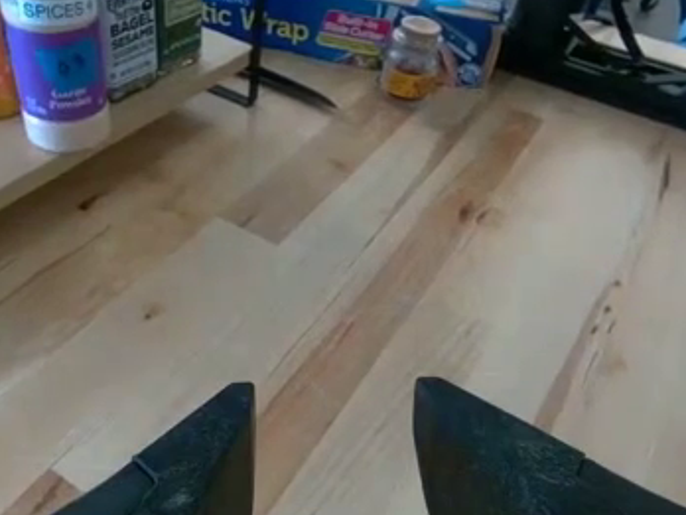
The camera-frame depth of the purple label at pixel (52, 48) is 30.4 cm.
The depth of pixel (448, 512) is 8.9 cm.
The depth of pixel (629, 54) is 59.2 cm.
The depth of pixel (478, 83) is 55.9 cm.
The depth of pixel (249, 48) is 46.4 cm.
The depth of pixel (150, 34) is 38.3 cm.
